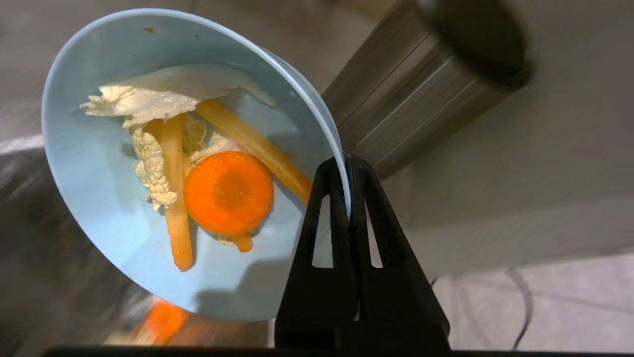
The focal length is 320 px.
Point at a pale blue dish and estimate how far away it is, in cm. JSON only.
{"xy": [230, 288], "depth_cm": 17.0}
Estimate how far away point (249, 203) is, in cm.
16.7
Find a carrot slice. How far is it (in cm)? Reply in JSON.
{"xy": [230, 181], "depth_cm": 16.3}
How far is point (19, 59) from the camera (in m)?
0.487
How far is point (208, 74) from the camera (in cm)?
14.5
